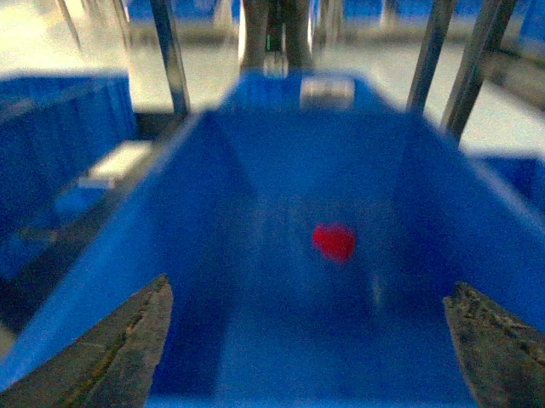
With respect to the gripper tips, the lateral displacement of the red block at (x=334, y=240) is 6.4 centimetres right.
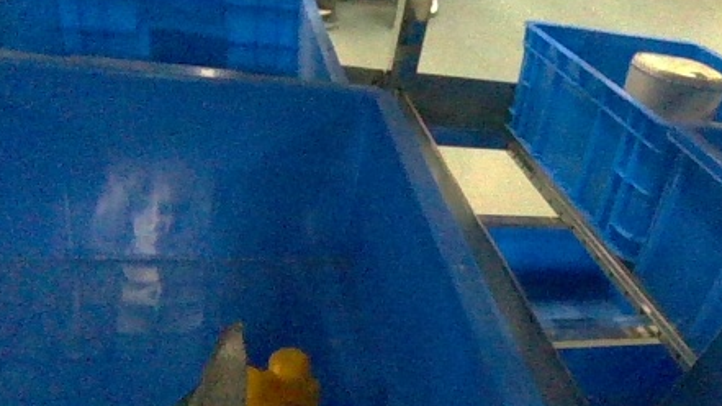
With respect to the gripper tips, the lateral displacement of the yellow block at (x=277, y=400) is 11.7 centimetres left.
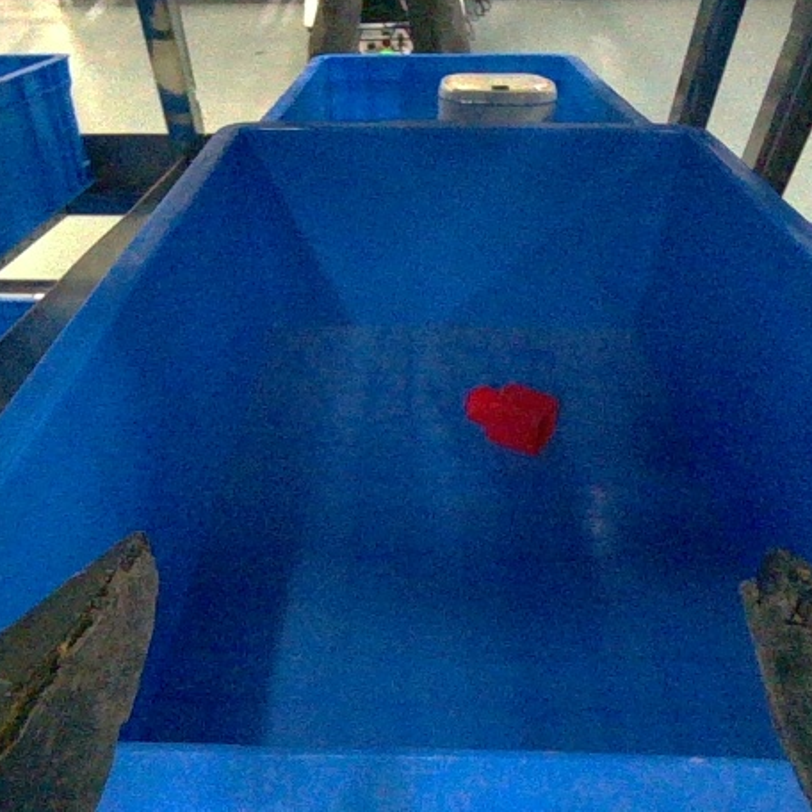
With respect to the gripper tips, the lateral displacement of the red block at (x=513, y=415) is 6.9 centimetres right.
